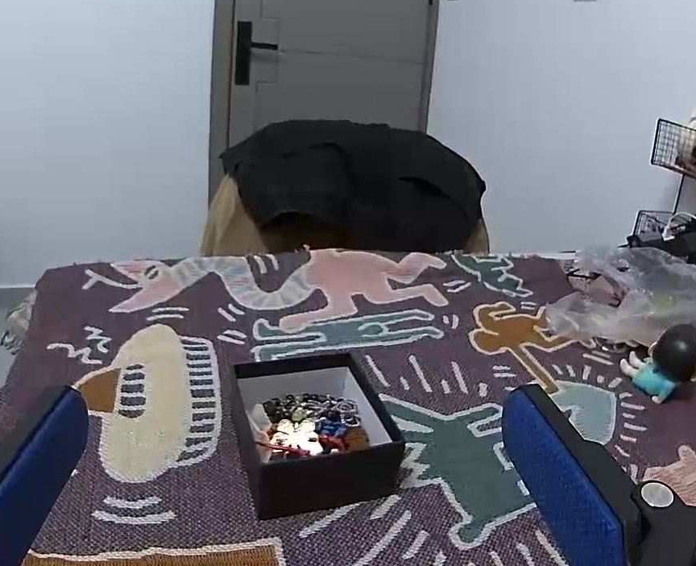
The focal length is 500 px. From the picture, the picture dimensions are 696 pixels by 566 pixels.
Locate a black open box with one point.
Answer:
(329, 468)

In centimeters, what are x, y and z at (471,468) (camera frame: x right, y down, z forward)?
(10.6, 15.6, 38.9)

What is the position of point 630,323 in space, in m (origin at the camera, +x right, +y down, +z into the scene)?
(0.334, 0.053, 0.517)

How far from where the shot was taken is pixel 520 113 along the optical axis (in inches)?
56.63

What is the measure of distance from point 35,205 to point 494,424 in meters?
1.810

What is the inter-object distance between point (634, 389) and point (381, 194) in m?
0.553

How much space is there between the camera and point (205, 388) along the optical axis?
44.6 centimetres

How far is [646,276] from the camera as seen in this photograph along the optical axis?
613 millimetres

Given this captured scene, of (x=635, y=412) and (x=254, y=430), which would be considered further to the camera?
(x=635, y=412)

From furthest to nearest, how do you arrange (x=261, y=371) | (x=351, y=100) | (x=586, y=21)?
(x=351, y=100) > (x=586, y=21) > (x=261, y=371)

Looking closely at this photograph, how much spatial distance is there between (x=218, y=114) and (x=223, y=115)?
19 millimetres

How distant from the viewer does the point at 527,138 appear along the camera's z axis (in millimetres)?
1426

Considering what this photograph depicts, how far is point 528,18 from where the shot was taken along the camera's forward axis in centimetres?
131.7

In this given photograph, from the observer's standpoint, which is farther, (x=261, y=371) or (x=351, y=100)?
(x=351, y=100)

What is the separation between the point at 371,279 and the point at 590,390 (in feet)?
1.069

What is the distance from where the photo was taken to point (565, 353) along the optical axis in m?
0.562

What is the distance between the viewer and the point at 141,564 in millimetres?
262

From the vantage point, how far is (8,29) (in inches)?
50.21
